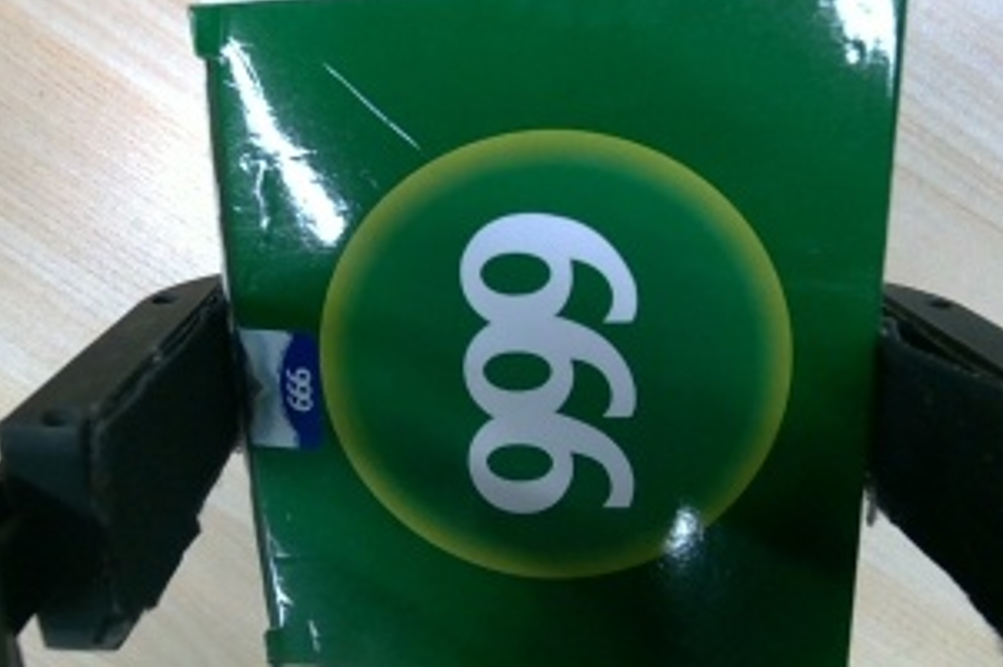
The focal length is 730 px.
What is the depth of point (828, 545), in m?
0.076
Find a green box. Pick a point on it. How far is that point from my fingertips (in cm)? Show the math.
Where the fingertips would meet: at (529, 308), depth ~ 11.2 cm
Green box: at (554, 175), depth ~ 6.9 cm
Forward = object depth - fingertip depth = 6.9 - 11.2 = -4.3 cm
Right of the fingertips ~ -0.1 cm
Down from the fingertips ~ -1.5 cm
Straight-line distance = sqrt(forward**2 + right**2 + down**2) = sqrt((-4.3)**2 + (-0.1)**2 + (-1.5)**2) = 4.6 cm
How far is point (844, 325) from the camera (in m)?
0.071
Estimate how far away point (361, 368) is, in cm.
7.5
